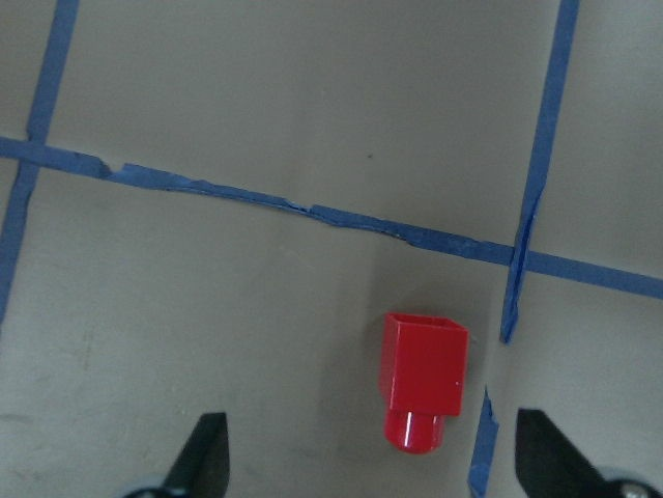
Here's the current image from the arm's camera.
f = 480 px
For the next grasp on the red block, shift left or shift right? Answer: Right.
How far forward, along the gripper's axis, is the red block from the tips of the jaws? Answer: 4.3 cm.
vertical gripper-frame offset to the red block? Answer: 1.2 cm up.
